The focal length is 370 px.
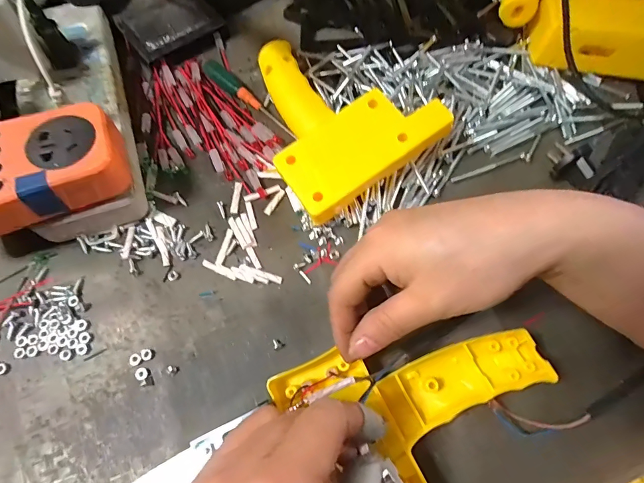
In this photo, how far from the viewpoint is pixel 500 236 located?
15.8 centimetres

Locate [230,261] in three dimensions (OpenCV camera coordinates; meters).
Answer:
(-0.068, 0.015, 0.276)

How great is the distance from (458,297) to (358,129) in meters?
0.159

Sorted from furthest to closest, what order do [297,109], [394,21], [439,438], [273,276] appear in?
[394,21] > [297,109] > [273,276] > [439,438]

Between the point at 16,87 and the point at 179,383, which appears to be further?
the point at 16,87

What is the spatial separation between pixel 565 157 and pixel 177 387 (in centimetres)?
33.6

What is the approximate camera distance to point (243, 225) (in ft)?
0.944

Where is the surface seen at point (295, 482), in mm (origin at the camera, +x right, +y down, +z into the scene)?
(-9, 84, 130)

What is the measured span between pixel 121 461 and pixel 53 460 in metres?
0.040

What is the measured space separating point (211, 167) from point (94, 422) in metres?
0.196

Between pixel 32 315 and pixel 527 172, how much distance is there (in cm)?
39.5

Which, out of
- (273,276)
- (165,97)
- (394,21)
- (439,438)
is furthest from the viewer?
(394,21)

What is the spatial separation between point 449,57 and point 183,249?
0.297 m

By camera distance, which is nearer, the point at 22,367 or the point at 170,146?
the point at 22,367

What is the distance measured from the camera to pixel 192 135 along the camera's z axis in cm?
31.7

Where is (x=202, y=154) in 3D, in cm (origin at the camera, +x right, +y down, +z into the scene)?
(-10.0, -7.2, 31.2)

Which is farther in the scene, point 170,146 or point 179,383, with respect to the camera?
point 170,146

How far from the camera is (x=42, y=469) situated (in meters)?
0.221

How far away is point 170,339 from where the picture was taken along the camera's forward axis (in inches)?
9.99

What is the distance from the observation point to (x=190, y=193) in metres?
0.299

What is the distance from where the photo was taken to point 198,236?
0.283 m

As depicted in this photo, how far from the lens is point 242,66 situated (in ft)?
1.169

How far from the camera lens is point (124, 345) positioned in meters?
0.252
